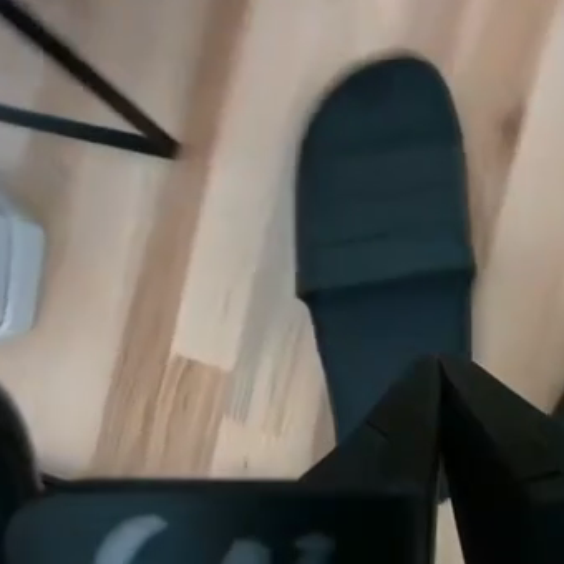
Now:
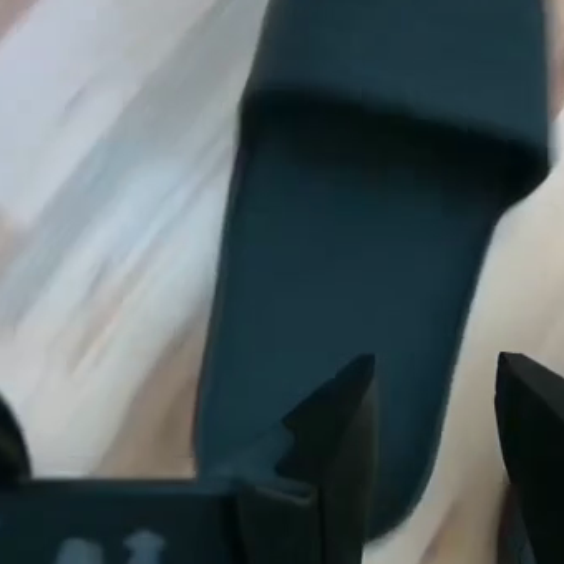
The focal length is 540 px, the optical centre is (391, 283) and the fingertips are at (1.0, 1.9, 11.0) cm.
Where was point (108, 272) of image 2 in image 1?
[277, 381]
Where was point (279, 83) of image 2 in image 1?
[312, 289]
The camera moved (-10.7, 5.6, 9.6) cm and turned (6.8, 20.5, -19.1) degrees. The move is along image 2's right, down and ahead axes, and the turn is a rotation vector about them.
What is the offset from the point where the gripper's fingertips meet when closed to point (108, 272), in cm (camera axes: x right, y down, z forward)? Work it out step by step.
Match in image 1: (277, 381)
Lens distortion: small
Without the rotation = (277, 381) rotated by (-6.8, -20.5, 19.1) degrees = (-1, 383)
Shift in y = 383 - 272 = 111 px
Pixels from centre = 383 - 283 = 100 px
Depth = (focal length · move down - pixels from centre · move ahead) / shift = (540 · 5.6 - 100 · 9.6) / 111 = (3024 - 960) / 111 = 2064 / 111 = 18.6 cm
Right of the camera = (x - centre x) · depth / focal length = (108 - 391) · 18.6 / 540 = -9.7 cm
Down from the camera = (y - centre y) · depth / focal length = (272 - 283) · 18.6 / 540 = -0.4 cm
Offset = (right, down, depth) - fingertips = (-9.7, -0.4, 18.6) - (1.0, 1.9, 11.0) = (-10.7, -2.3, 7.6) cm
Between the fingers? no
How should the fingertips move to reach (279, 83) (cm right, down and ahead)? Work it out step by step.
Match in image 1: (312, 289)
Lens distortion: small
Without the rotation = (312, 289) rotated by (-6.8, -20.5, 19.1) degrees = (88, 293)
Shift in y = 293 - 83 = 210 px
Pixels from centre = 293 - 283 = 10 px
Depth = (focal length · move down - pixels from centre · move ahead) / shift = (540 · 5.6 - 10 · 9.6) / 210 = (3024 - 96) / 210 = 2928 / 210 = 13.9 cm
Right of the camera = (x - centre x) · depth / focal length = (279 - 391) · 13.9 / 540 = -2.9 cm
Down from the camera = (y - centre y) · depth / focal length = (83 - 283) · 13.9 / 540 = -5.1 cm
Offset = (right, down, depth) - fingertips = (-2.9, -5.1, 13.9) - (1.0, 1.9, 11.0) = (-3.9, -7.0, 2.9) cm
Between the fingers? no
